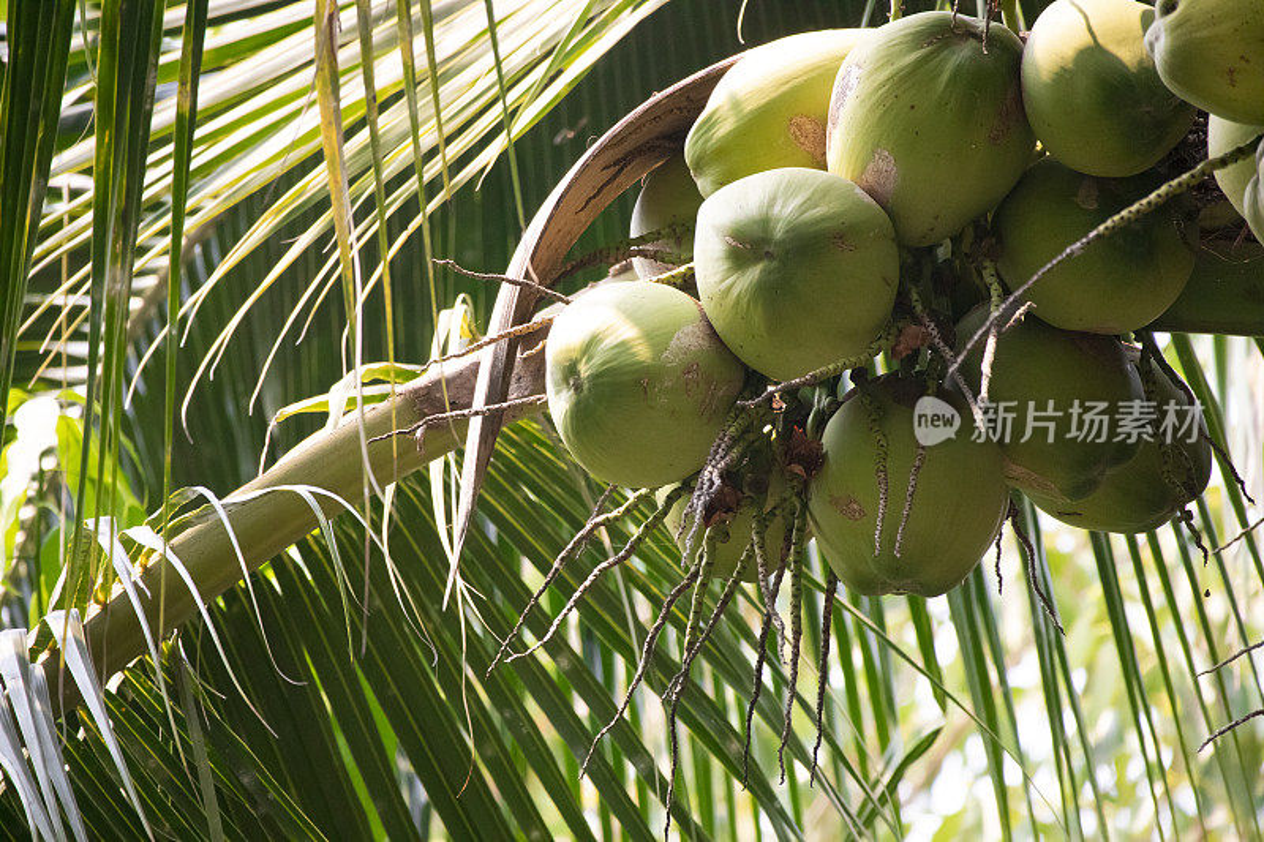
Query: how far away is the unripe coconut at pixel (931,122) from the camera in this shot
(Unit: feet) Leave out the unit.
Result: 6.0
Query: From where the camera sits, does point (114,210) lie nearer than point (814,108)?
Result: yes
Query: Distance between the unripe coconut at pixel (931,122) and point (1026,247) please
(Unit: feet) Leave out the unit.
Result: 0.5
Query: Quick check: how far is point (114,210) from point (814,108)? (Unit: feet) Leave out the unit.
Result: 2.4
Query: Looking at this photo, what's the depth of point (1026,247)? (Unit: feet) Leave out the unit.
Result: 6.1
Query: Compute the depth of point (940,275) in camera coordinates. (Unit: feet) Leave out the unit.
Result: 6.4
